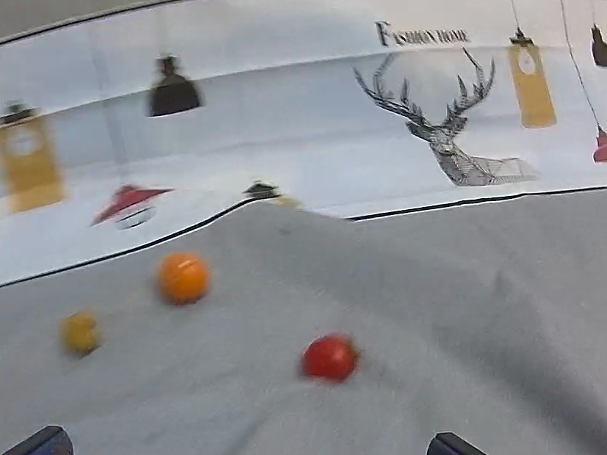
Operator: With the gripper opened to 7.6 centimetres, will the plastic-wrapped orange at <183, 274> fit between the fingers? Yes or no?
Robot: Yes
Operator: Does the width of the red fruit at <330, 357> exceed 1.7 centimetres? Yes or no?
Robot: Yes
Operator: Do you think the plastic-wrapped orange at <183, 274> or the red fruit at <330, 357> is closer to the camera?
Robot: The red fruit
